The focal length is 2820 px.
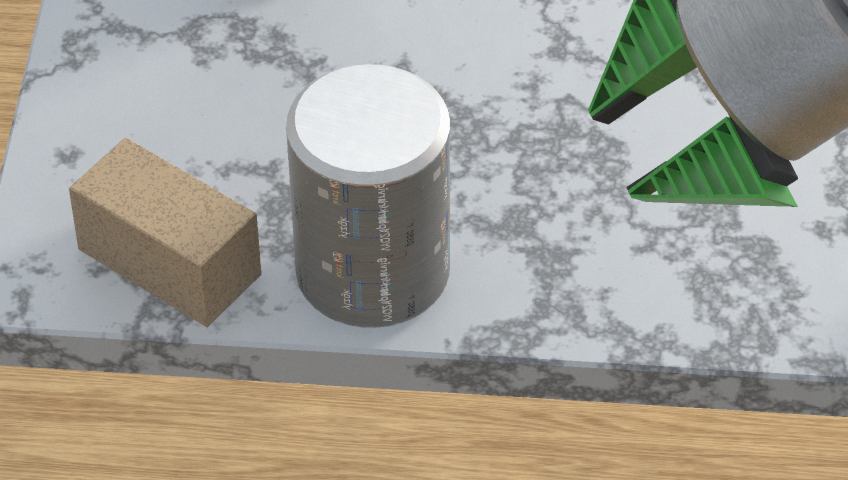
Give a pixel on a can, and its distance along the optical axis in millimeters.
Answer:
(370, 194), 1257 millimeters

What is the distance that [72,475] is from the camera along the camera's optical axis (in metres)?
2.398

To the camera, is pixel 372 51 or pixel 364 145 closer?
pixel 364 145

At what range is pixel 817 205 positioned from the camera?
54.42 inches

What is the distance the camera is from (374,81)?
1287 millimetres

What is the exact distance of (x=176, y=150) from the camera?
1409 millimetres

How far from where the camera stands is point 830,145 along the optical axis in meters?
1.408

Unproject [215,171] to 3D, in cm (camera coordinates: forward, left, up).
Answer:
(140.0, 10.3, 3.4)

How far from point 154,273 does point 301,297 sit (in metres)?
0.071

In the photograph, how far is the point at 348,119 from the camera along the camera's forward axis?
1.272 meters

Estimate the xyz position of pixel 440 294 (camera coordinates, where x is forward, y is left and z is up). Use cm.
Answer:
(134.1, -0.8, -2.6)

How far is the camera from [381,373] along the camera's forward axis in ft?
4.388

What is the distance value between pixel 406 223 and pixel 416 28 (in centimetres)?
21.1

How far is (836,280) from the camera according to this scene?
1351 millimetres

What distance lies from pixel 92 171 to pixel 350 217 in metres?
0.143

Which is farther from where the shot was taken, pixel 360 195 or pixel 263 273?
pixel 263 273

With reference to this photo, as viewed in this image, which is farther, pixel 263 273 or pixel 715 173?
pixel 263 273

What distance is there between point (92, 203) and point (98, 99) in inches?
4.66
